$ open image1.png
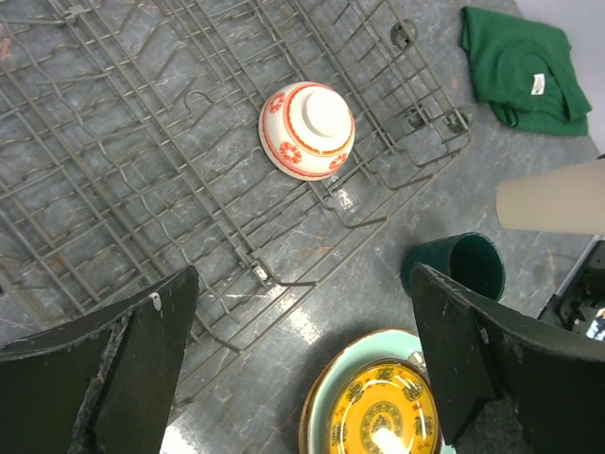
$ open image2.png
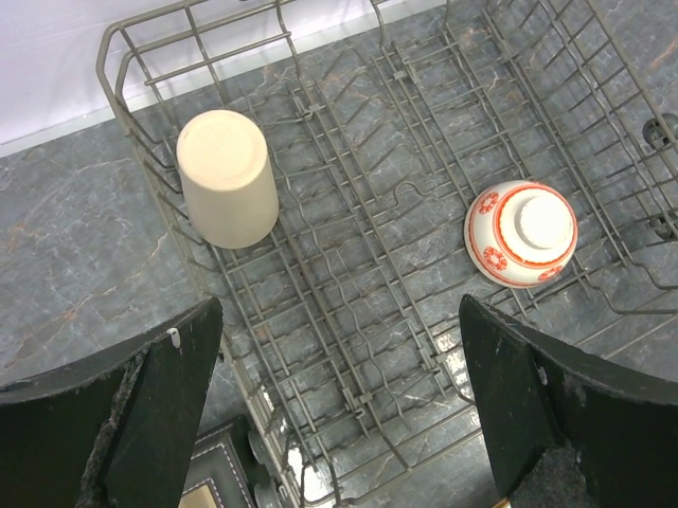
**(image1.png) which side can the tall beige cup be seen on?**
right

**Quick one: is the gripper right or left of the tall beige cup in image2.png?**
right

